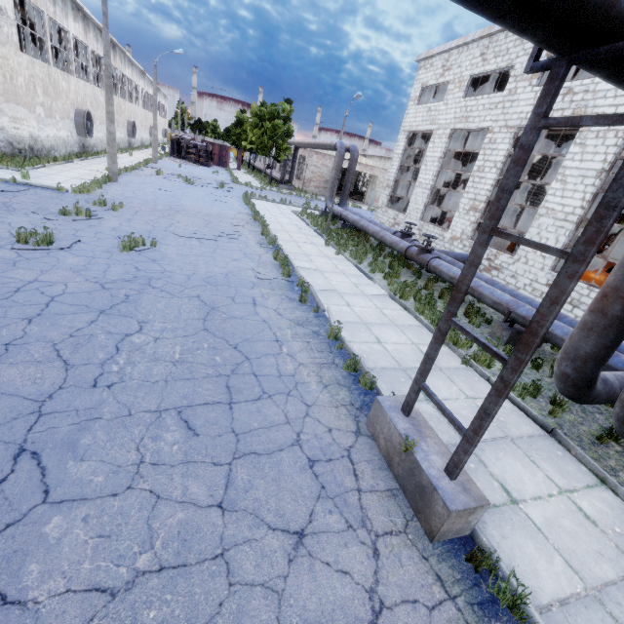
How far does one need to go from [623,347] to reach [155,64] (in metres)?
39.3

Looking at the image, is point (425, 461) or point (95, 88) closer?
point (425, 461)

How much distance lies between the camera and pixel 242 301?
8008 mm

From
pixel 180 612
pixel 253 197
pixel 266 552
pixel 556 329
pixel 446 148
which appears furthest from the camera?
pixel 253 197

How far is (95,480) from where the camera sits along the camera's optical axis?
3.36 m

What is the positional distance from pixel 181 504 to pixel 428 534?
2774 millimetres

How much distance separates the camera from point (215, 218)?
1581 cm

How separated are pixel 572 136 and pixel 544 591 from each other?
3498 centimetres

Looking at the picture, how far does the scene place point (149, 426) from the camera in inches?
162

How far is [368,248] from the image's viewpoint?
17.5 meters

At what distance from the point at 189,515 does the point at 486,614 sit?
10.1 feet

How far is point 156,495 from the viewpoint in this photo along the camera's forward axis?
3.36 m

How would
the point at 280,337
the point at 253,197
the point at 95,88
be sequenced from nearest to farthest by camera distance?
the point at 280,337 < the point at 253,197 < the point at 95,88

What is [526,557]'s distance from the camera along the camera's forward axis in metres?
3.60

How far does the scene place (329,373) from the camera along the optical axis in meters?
6.02

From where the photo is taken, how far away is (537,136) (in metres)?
2.97

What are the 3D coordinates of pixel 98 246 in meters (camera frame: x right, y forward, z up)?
(-6.32, 9.25, 1.95)

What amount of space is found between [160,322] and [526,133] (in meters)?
6.45

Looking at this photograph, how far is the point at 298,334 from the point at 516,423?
462 centimetres

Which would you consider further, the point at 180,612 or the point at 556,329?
the point at 556,329

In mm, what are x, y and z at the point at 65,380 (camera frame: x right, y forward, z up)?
(-3538, 4484, -988)

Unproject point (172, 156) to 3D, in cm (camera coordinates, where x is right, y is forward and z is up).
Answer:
(-2073, 4622, 2304)

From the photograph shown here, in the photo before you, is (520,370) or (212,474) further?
(212,474)
